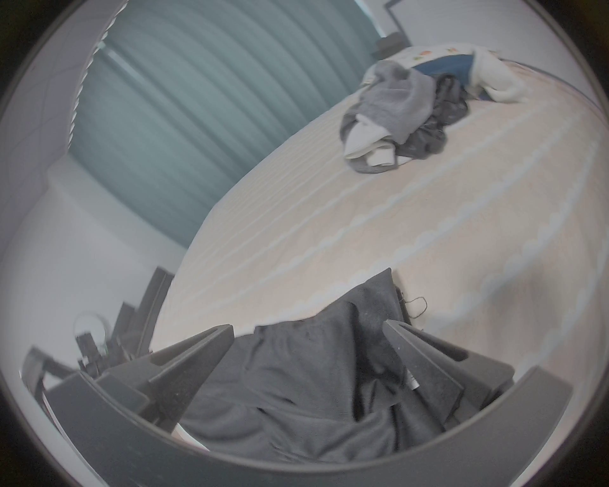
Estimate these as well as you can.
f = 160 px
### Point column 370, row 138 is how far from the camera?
21.4 cm

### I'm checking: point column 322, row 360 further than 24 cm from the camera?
no

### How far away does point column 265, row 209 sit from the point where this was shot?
48.9 cm

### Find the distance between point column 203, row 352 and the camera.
6.0 cm

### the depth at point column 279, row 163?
72.8 cm

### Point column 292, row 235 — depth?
31.1 cm

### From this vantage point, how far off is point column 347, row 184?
28.6 cm

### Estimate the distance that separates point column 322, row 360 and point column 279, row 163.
77.9 cm

